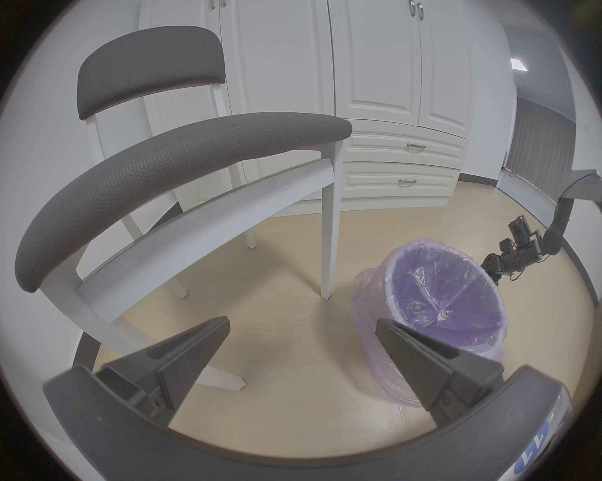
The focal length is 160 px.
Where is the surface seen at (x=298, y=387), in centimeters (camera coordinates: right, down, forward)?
(-0.4, 32.5, 28.4)

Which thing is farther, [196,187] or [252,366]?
[196,187]

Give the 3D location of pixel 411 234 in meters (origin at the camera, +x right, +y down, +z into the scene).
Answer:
(0.509, -0.031, 0.653)

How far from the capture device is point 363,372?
0.297 m

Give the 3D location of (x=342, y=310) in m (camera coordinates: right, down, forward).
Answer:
(0.118, 0.195, 0.427)

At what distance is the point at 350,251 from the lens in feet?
1.993

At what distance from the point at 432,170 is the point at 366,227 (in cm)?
50.1

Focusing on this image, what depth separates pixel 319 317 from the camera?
41.7 centimetres

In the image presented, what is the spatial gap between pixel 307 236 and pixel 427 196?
0.741m

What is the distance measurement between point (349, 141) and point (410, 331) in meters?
0.719

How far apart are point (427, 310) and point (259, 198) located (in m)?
0.358

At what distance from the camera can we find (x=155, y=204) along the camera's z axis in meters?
0.743

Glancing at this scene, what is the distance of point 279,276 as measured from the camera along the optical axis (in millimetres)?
540

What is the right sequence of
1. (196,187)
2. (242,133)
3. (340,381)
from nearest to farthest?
(242,133) < (340,381) < (196,187)

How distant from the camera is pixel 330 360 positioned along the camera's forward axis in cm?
32.6

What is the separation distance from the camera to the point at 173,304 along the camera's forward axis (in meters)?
0.459

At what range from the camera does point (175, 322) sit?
408mm

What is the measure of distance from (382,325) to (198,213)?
0.147m

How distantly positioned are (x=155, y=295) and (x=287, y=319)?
20.98 inches

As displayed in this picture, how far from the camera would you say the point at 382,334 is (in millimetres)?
81

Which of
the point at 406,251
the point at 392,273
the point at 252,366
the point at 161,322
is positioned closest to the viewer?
the point at 392,273

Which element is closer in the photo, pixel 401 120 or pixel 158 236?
pixel 158 236
